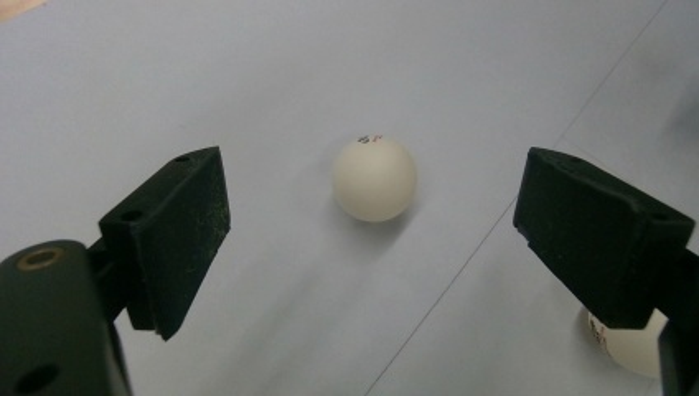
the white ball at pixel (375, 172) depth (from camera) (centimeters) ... 15.0
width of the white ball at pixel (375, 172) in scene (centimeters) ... 3.6
